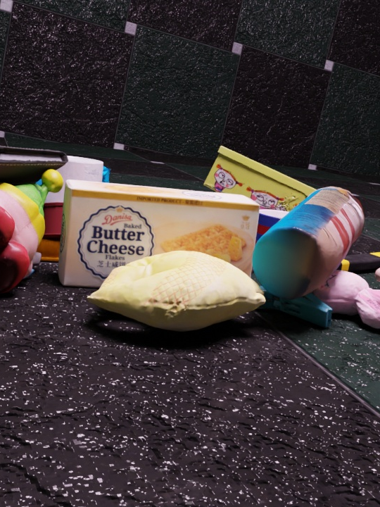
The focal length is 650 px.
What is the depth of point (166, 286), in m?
0.565
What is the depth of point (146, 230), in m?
0.672
